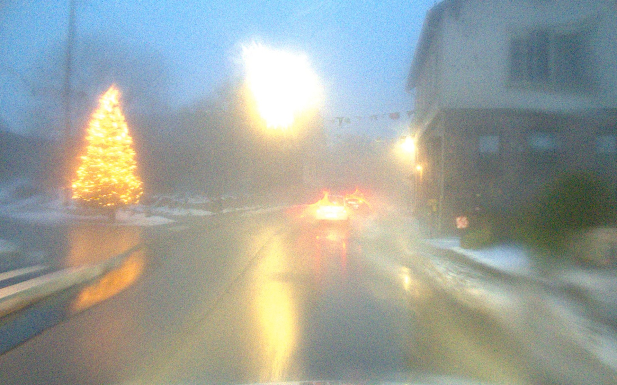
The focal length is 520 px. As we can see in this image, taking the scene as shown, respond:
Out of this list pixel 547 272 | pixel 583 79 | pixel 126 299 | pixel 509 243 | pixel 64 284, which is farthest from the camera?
pixel 583 79

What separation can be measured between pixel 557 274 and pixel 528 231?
1.01 metres

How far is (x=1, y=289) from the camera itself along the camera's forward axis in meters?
6.64

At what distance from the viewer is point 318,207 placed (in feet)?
80.3

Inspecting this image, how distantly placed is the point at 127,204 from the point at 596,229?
18.5 m

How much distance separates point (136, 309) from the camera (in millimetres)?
6450

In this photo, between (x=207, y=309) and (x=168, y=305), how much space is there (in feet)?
1.86

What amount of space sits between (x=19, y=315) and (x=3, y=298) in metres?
0.33

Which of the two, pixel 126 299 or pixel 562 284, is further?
pixel 562 284

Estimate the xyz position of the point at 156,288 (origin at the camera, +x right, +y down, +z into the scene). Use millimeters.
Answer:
(-2367, 1421, 7792)

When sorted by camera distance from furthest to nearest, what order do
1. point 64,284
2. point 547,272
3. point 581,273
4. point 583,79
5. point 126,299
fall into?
point 583,79, point 547,272, point 581,273, point 64,284, point 126,299

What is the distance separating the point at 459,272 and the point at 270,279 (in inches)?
137

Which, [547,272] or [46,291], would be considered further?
[547,272]

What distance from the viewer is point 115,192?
70.7ft

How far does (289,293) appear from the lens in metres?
7.85

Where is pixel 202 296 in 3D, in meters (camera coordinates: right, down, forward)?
(-1.57, 1.46, 7.38)

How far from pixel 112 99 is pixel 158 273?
1518 cm

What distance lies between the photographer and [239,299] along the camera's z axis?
734cm

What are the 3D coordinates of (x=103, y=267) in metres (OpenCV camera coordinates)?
(-3.88, 1.39, 9.60)

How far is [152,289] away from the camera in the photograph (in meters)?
7.87

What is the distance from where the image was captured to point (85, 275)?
28.8 feet

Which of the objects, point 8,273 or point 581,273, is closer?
point 8,273

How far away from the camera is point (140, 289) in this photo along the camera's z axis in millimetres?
7837
